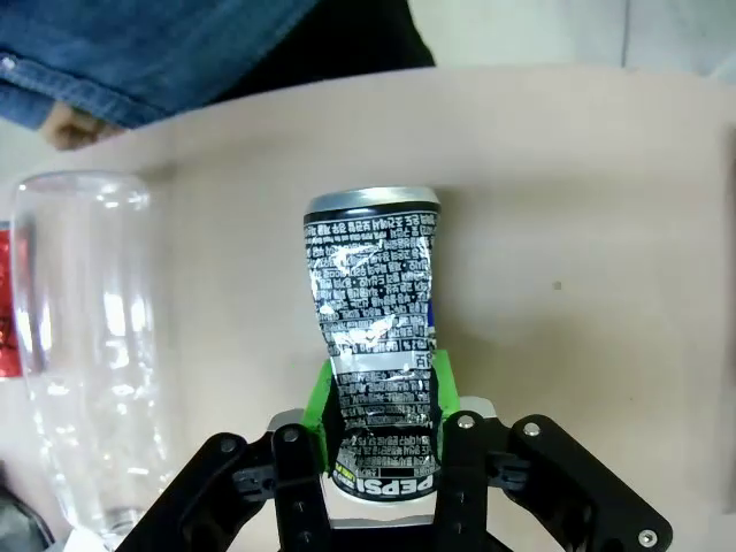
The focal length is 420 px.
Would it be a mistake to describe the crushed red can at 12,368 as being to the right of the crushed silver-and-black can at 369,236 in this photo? Yes.
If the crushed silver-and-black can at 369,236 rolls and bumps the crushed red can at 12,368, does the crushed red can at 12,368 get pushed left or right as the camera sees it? Left.
